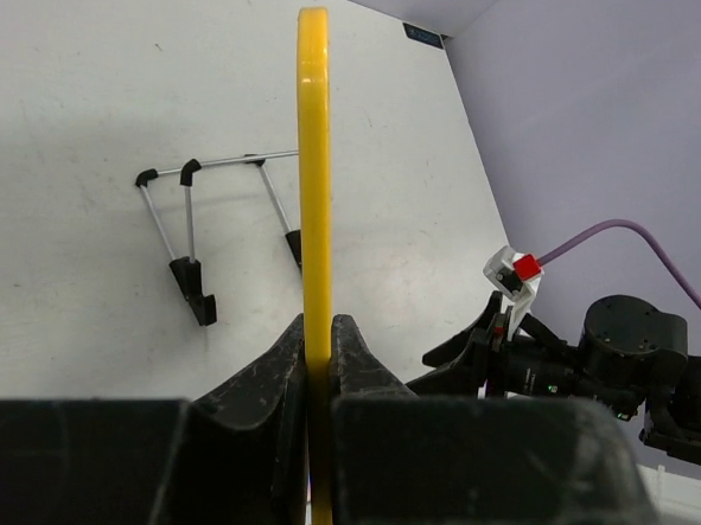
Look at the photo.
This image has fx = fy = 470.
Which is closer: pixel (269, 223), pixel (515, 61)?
pixel (269, 223)
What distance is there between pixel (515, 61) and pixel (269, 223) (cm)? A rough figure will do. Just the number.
62
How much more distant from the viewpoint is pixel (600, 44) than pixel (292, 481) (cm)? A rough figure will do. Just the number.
70
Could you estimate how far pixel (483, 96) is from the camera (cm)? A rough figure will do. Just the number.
94
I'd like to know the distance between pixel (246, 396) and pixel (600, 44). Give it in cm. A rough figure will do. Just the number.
91
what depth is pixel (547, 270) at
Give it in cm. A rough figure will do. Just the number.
88
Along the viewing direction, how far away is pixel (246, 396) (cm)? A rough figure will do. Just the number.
8
